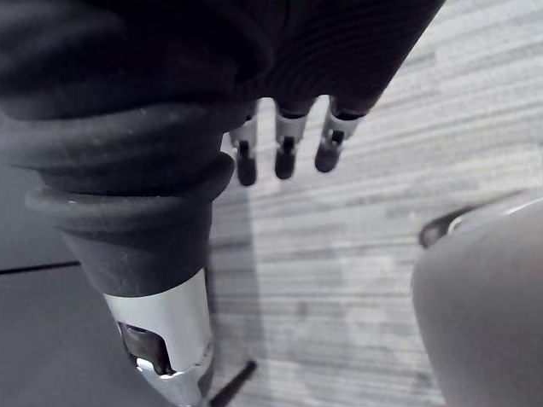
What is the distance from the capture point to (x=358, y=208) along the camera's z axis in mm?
552

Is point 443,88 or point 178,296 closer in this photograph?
point 178,296

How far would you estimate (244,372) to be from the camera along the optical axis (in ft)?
2.075

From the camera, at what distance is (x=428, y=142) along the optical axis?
0.498 metres

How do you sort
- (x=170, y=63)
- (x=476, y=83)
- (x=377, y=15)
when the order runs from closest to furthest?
(x=170, y=63)
(x=377, y=15)
(x=476, y=83)

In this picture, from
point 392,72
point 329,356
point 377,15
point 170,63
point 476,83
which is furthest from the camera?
point 329,356

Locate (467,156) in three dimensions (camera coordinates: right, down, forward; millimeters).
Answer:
(348, -83, 472)

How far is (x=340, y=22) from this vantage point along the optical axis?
67mm

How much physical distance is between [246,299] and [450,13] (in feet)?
2.446

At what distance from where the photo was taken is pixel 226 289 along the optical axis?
704mm

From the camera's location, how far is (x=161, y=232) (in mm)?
60

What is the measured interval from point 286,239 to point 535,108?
1.661 ft

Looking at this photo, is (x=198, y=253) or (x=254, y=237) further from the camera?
(x=254, y=237)

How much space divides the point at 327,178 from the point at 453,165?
0.230 meters

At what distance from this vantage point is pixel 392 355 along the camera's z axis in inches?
20.40

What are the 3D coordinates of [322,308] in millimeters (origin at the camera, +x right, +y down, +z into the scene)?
(116, 242, 585)

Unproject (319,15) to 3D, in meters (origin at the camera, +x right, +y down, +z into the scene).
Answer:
(0.012, -0.046, 0.065)

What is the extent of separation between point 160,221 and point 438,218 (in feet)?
1.789

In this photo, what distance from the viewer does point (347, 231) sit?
1.842 ft

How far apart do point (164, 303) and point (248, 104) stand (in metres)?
0.060

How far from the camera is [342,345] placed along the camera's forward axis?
56.2 cm

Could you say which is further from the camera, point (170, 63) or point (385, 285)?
point (385, 285)

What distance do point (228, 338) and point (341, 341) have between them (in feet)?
1.031
